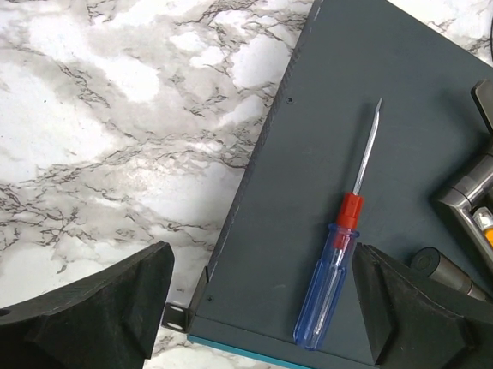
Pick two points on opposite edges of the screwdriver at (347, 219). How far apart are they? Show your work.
True size ≈ 17.8 cm
Edge pixels: (305, 348), (378, 125)
Size in pixels = √((378 − 305)² + (348 − 125)²) = 235 px
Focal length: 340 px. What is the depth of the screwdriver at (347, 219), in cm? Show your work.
Depth = focal length × true size / size in pixels = 340 × 17.8 / 235 = 25.8 cm
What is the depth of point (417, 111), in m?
0.265
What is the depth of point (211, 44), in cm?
26.7
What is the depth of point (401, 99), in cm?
26.0
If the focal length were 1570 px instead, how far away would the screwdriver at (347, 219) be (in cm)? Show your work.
Depth = focal length × true size / size in pixels = 1570 × 17.8 / 235 = 118.9 cm
